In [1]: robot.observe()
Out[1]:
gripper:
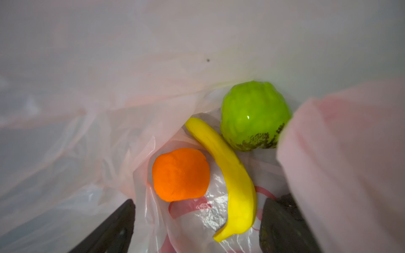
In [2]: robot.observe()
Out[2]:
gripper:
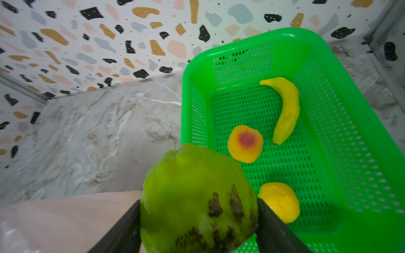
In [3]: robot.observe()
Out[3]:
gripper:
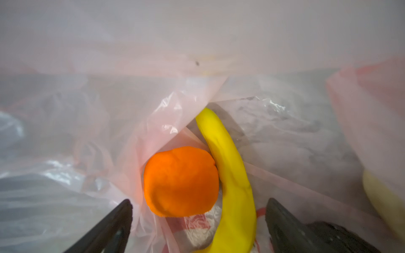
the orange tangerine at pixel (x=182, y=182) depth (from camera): 0.118 m
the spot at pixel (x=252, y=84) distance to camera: 0.177 m
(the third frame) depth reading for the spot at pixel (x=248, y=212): 0.125 m
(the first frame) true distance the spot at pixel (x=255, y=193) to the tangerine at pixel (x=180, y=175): 0.095 m
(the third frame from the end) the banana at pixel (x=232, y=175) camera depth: 0.170 m
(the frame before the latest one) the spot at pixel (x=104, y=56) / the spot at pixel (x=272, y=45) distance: 0.496 m
